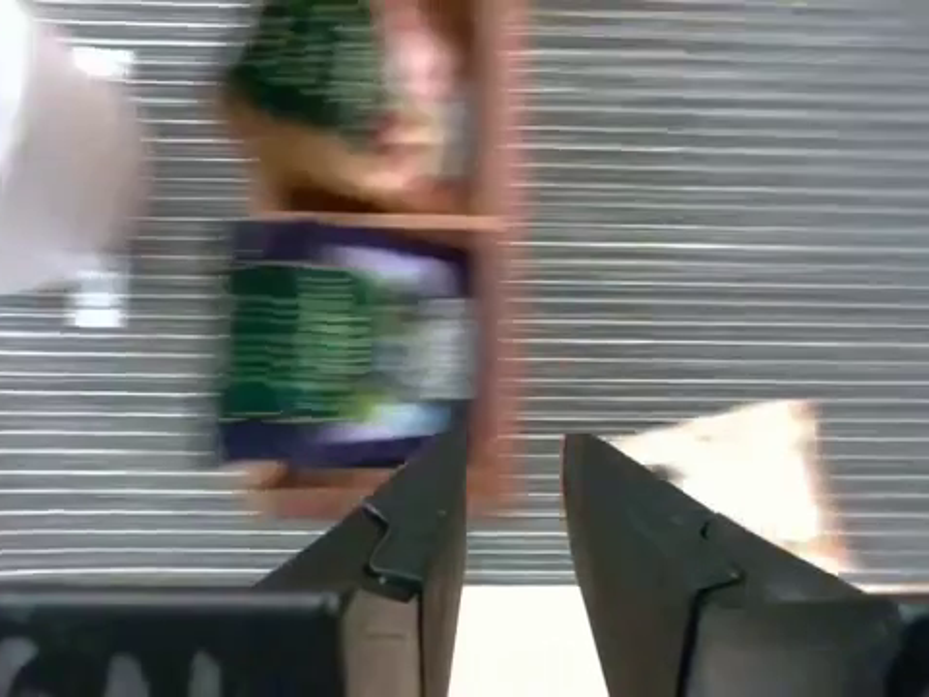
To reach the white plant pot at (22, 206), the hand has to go left.
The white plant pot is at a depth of 6.7 inches.
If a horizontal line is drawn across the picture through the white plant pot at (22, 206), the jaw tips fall below it.
